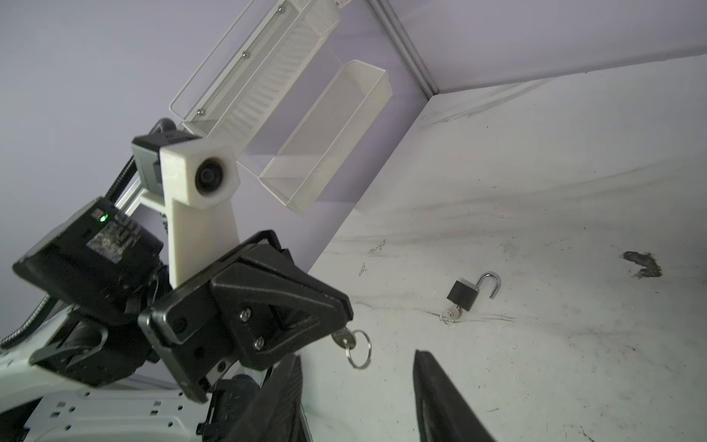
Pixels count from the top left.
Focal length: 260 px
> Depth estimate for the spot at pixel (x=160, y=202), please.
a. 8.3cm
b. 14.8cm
b
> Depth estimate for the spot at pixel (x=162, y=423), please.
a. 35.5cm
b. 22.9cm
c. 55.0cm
a
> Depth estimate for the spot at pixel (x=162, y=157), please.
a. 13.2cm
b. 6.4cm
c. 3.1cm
a
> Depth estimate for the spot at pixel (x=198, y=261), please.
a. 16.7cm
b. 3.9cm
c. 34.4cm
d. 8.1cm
a
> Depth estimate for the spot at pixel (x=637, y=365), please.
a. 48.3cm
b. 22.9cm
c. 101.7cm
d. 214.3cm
b
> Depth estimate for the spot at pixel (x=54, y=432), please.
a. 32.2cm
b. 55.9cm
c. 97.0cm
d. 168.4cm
a
